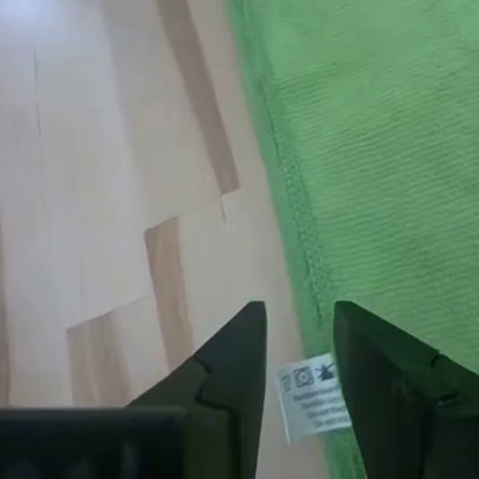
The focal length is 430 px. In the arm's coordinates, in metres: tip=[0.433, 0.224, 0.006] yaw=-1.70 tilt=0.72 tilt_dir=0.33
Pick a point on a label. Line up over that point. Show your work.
Label: pixel (306, 386)
Spot straight below the gripper: (324, 323)
Error right in the image: about -0.007 m
Error up in the image: about -0.019 m
Image right, in the arm's axes = (cos(yaw), sin(yaw)) = (cos(-1.70), sin(-1.70)) = (-0.129, -0.992)
Image up, in the arm's axes = (-sin(yaw), cos(yaw)) = (0.992, -0.129)
Move = error right * image right + error up * image up = -0.007 * (-0.129, -0.992) + (-0.019) * (0.992, -0.129) = (-0.018, 0.009) m
New position = tip + move = (0.433, 0.224) + (-0.018, 0.009) = (0.415, 0.233) m
Length of the move = sqrt((-0.018)^2 + 0.009^2) = 0.02012 m
Lined up already (within 0.02 m)? 0.02012 >= 0.02, so no
